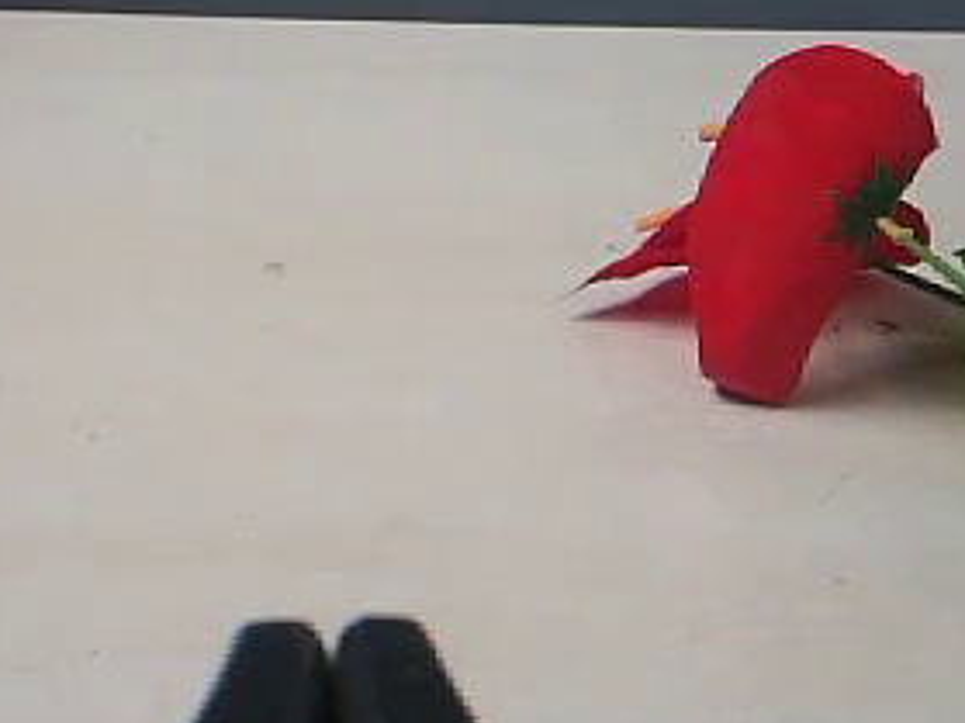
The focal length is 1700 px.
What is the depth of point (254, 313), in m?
0.487
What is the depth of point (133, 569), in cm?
39.3
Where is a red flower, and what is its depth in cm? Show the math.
Pixel: (824, 140)
Edges: (699, 323), (913, 74)
Span in the image = √((913 - 699)² + (323 - 74)²) = 328 px
True span ≈ 8.3 cm
Distance = focal length × true span / span in the image = 1700 × 8.3 / 328 = 43.0 cm
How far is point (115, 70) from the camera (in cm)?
62.9
